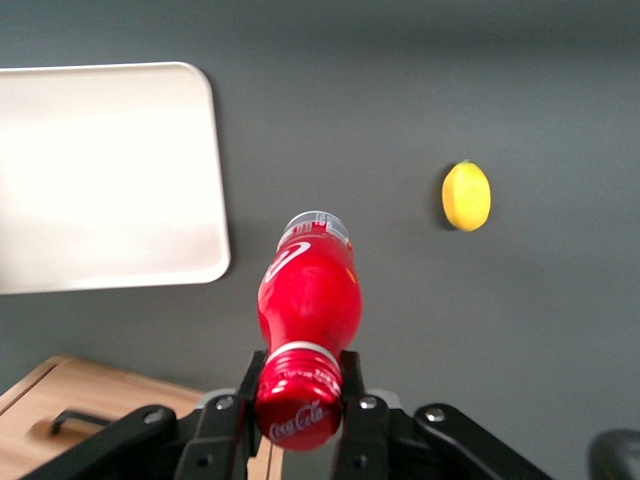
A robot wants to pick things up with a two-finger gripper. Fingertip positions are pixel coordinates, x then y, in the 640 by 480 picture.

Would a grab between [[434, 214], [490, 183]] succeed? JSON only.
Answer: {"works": true}

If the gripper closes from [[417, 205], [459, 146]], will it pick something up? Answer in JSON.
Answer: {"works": false, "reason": "slips"}

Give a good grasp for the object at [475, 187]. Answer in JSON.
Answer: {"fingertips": [[428, 202], [495, 187]]}

